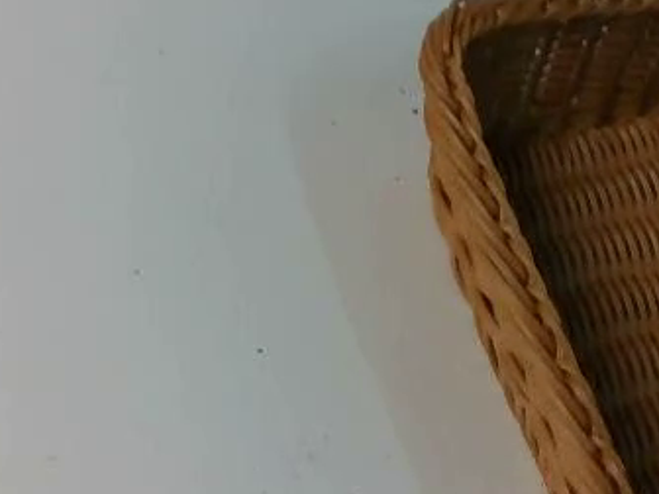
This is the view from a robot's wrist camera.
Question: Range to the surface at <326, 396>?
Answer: 16.6 in

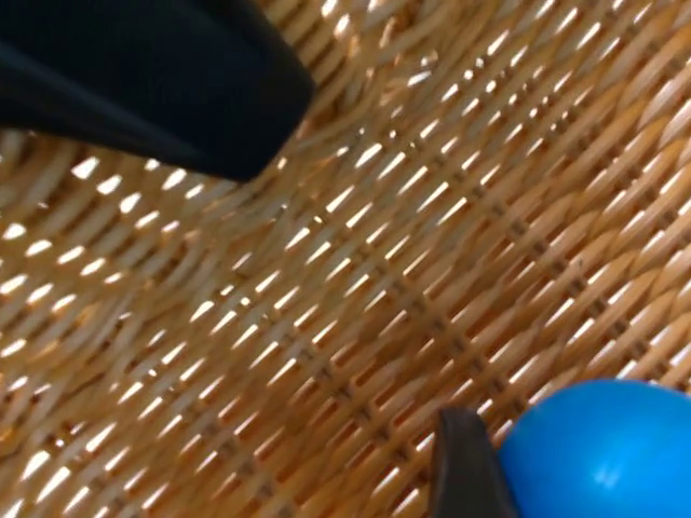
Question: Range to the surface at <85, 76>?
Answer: 3.3 in

